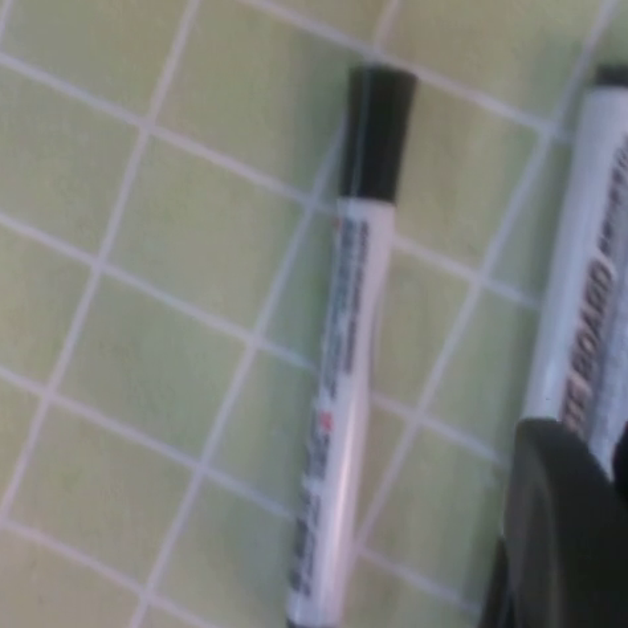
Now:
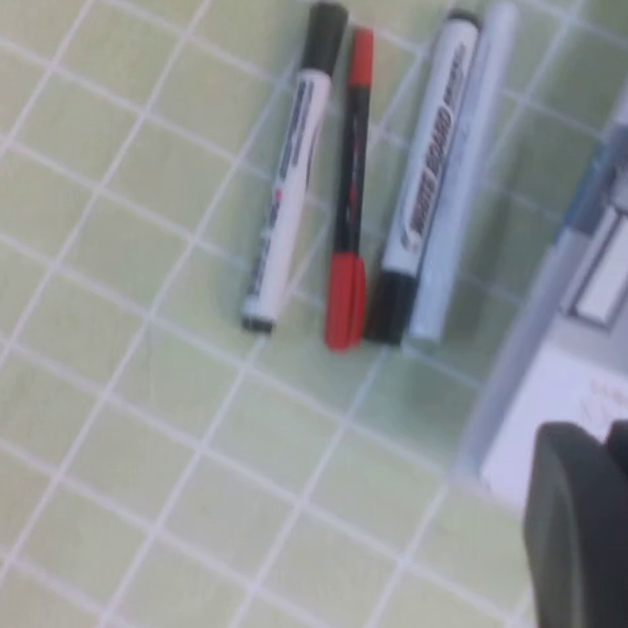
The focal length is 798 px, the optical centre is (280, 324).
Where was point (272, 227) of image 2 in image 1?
[320, 476]
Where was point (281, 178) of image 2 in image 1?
[328, 392]
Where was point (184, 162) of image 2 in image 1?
[172, 350]
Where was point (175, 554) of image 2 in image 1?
out of view
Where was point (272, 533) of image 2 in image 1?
out of view
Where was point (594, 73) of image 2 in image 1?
out of view
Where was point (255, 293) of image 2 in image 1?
[302, 588]
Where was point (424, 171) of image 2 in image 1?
[569, 378]
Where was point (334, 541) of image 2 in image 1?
out of view
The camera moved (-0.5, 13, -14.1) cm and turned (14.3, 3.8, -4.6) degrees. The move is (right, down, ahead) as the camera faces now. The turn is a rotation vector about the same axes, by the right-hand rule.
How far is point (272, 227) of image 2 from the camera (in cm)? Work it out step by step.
In image 1: (320, 476)
Lens distortion: small
With the camera's turn undone = (320, 476) rotated by (-14.3, -3.8, 4.6) degrees = (246, 698)
Parallax in y = 698 − 227 = 471 px
Pixels from centre = 698 − 324 = 374 px
Depth = (focal length × move down − pixels from centre × move ahead) / parallax = (798 × 13 − 374 × (-14.1)) / 471 = (10374 − (-5273.4)) / 471 = 15647.4 / 471 = 33.2 cm
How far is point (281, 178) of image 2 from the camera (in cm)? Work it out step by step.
In image 1: (328, 392)
Lens distortion: small
With the camera's turn undone = (328, 392) rotated by (-14.3, -3.8, 4.6) degrees = (262, 603)
Parallax in y = 603 − 178 = 425 px
Pixels from centre = 603 − 324 = 279 px
Depth = (focal length × move down − pixels from centre × move ahead) / parallax = (798 × 13 − 279 × (-14.1)) / 425 = (10374 − (-3933.9)) / 425 = 14307.9 / 425 = 33.7 cm
